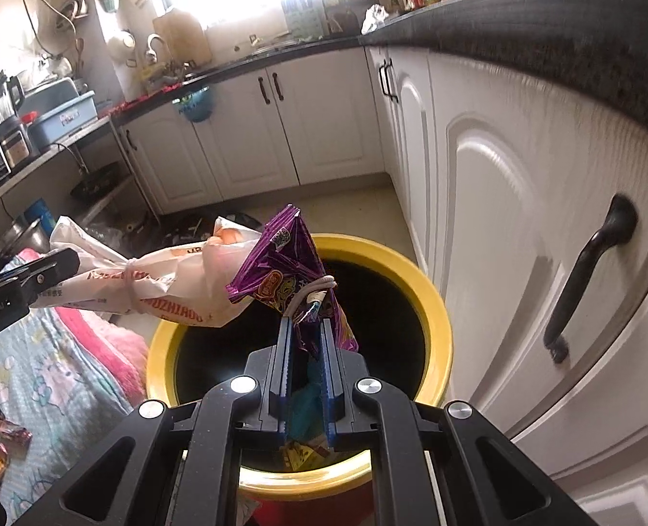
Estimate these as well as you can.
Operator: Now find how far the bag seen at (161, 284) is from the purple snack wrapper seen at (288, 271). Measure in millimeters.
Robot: Just about 79 mm.
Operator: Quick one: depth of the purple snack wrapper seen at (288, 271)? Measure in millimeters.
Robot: The purple snack wrapper seen at (288, 271) sits about 136 mm away.
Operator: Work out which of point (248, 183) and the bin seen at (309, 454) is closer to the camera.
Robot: It looks like the bin seen at (309, 454) is nearer.
